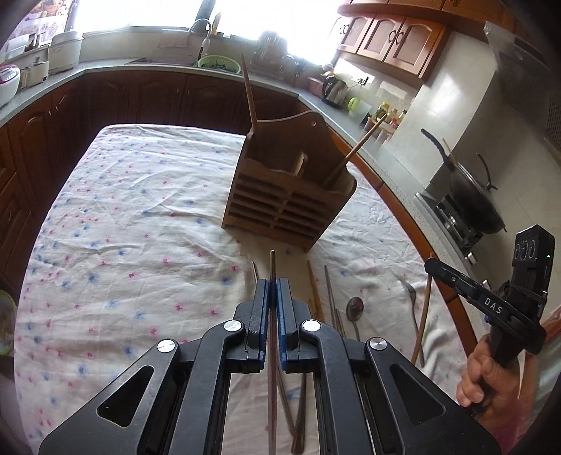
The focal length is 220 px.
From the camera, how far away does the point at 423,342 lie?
0.28 metres

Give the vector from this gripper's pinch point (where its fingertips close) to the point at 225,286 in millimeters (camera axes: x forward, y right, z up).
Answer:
(119, -53, -33)

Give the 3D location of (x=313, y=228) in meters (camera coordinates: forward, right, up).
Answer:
(0.304, 0.062, 0.002)

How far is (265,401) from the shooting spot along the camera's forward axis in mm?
171

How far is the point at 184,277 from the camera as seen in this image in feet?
0.78

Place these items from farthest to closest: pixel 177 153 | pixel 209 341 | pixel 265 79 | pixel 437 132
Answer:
1. pixel 265 79
2. pixel 437 132
3. pixel 177 153
4. pixel 209 341

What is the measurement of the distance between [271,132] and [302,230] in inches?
5.61

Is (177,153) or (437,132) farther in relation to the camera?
(437,132)

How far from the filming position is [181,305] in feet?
0.70

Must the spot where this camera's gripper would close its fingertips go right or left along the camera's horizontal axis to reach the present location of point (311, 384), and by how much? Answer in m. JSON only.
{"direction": "right", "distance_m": 0.048}

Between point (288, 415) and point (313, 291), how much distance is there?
0.17 m

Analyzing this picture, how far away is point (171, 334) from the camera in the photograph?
0.19 meters

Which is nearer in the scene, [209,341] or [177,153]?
[209,341]

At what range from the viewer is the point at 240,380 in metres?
0.18

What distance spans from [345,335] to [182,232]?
26.0 cm

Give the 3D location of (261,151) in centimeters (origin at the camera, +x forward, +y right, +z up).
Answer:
(27.8, -1.2, 10.5)

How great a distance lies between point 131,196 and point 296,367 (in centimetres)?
33.0

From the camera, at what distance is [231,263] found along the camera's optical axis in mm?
275

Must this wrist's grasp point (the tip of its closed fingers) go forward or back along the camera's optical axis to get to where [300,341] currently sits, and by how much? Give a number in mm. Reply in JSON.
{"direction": "back", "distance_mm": 62}

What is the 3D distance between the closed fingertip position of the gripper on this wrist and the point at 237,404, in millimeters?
145

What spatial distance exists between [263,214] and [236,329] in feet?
0.75

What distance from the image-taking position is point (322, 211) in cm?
28.1

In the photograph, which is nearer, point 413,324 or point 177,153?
point 413,324

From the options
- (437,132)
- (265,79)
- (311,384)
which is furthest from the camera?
(265,79)

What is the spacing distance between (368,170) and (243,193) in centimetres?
64.5

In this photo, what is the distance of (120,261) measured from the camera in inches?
8.44

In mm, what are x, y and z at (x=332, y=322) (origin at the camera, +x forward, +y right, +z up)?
(265, 85, -125)
